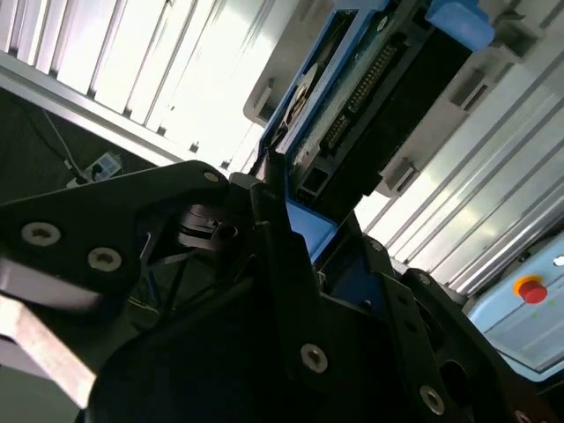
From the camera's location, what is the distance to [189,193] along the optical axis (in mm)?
97

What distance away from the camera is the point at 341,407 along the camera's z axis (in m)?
0.06

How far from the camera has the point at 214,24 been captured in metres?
0.34

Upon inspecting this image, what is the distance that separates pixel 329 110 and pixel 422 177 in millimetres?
330

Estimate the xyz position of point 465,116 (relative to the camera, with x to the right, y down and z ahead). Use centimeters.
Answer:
(20.4, -10.2, 38.1)

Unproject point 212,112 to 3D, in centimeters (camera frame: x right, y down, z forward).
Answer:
(-7.4, -10.6, 38.1)

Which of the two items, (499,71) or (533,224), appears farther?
(533,224)

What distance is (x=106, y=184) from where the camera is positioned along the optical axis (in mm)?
84

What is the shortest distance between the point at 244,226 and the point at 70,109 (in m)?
0.36

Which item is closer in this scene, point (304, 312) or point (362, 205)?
point (304, 312)

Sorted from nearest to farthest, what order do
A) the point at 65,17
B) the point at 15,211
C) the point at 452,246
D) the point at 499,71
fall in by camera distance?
the point at 15,211 < the point at 65,17 < the point at 499,71 < the point at 452,246

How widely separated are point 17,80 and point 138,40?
0.455 ft

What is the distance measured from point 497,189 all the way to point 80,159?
4.291 ft

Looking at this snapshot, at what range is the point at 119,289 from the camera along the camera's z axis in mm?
62

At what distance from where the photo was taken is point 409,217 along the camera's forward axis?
1.472 feet

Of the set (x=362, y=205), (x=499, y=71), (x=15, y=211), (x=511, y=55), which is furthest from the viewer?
(x=362, y=205)

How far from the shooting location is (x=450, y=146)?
40.1 centimetres

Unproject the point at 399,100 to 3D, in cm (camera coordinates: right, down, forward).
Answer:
(3.7, -3.4, 10.8)

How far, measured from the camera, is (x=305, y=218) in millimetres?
121

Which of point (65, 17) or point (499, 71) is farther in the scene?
point (499, 71)

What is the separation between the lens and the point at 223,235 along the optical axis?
110 millimetres

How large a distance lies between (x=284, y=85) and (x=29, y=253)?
331 millimetres

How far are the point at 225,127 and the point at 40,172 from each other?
122.5 centimetres
